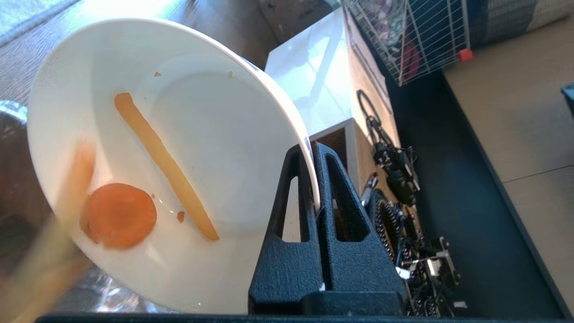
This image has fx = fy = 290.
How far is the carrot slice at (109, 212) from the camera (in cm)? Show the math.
Actual size ≈ 3.2 cm
Opposite edges: (86, 203), (151, 229)
Size in the image = √((151 − 86)² + (229 − 203)²) = 70 px
Depth = focal length × actual size ÷ size in the image = 290 × 3.2 ÷ 70 = 13.3 cm
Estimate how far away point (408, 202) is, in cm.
57.0
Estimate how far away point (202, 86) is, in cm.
13.3
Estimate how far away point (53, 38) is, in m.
0.590
